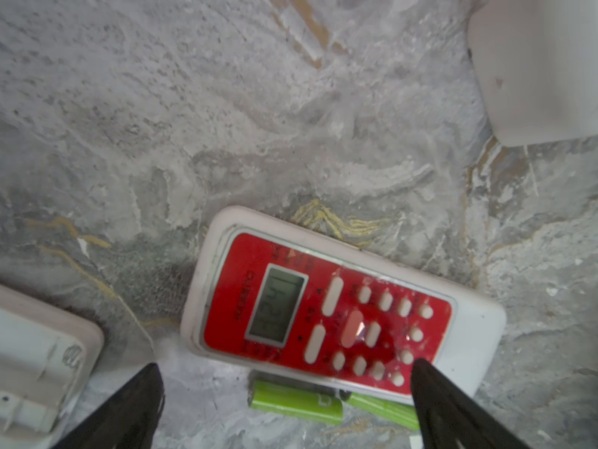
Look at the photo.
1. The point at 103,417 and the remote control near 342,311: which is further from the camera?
The remote control near 342,311 is deeper.
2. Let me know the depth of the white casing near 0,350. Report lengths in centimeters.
Roughly 8.5 centimeters from the viewpoint.
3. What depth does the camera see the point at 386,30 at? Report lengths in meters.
It's about 0.101 meters away.
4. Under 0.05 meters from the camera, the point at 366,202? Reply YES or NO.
NO
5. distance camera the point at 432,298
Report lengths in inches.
4.1 inches, roughly.
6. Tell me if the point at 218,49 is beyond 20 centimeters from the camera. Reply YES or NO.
NO
